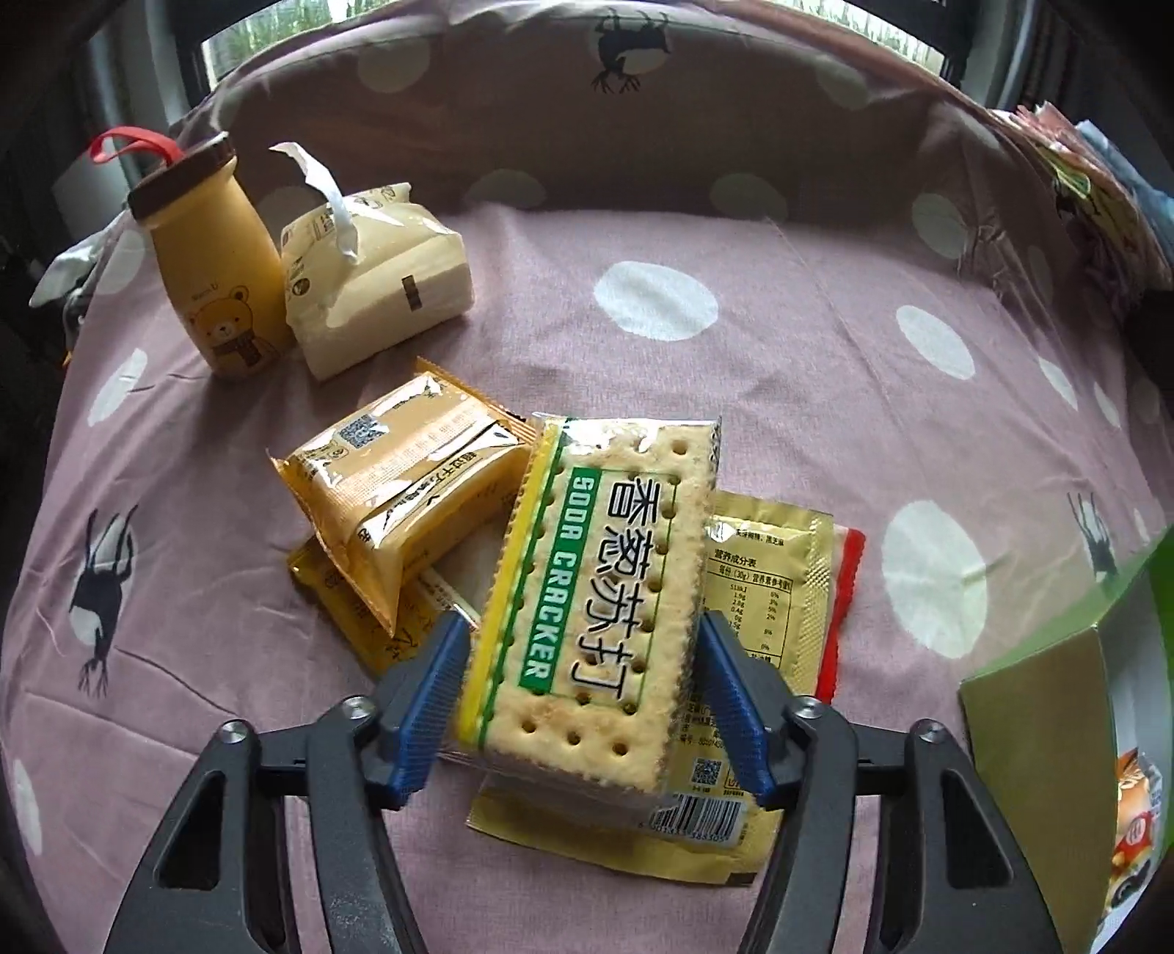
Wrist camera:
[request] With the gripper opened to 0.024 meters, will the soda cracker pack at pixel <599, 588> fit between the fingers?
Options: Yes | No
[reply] No
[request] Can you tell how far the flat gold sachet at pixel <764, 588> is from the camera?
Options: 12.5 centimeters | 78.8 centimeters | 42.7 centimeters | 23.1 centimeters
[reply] 12.5 centimeters
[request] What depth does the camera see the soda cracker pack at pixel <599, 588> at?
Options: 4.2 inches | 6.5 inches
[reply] 4.2 inches
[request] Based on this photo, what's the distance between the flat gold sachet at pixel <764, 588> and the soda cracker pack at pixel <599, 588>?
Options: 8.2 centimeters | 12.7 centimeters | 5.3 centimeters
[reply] 5.3 centimeters
